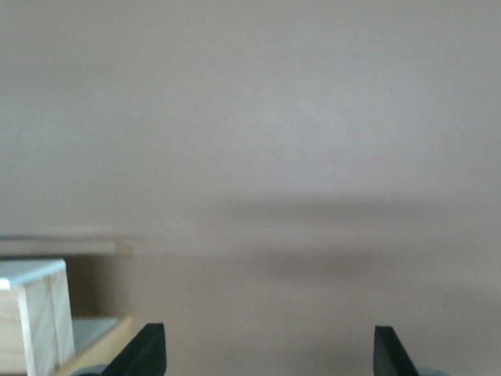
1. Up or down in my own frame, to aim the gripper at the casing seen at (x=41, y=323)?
down
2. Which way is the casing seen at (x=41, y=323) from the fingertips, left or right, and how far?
28.3 cm to the left
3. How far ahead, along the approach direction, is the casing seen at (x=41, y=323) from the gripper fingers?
23.7 cm
